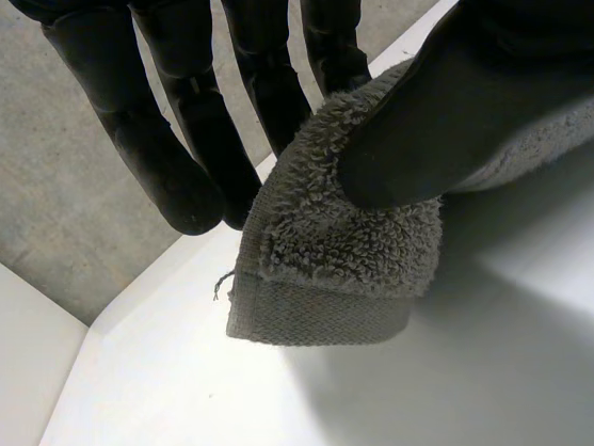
camera range to point (239,108) (centimetres) = 64.4
point (214,388) z distance from camera (centimetres) = 27.4
lens-to-point (135,269) distance (centimetres) = 66.0
point (32,237) observed depth (centimetres) = 61.4
depth of point (125,195) (centimetres) = 63.3
